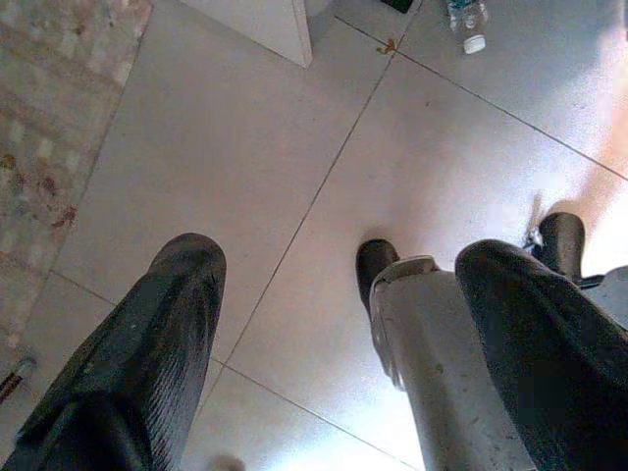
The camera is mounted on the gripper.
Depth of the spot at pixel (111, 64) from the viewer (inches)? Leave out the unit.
25.1

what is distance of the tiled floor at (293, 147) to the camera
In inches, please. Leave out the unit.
24.6

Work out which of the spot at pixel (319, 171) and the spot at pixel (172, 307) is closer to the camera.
spot at pixel (172, 307)

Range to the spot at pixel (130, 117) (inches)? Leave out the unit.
25.4

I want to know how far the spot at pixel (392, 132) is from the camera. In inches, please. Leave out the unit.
24.0

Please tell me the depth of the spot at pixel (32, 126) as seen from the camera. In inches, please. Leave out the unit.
26.1

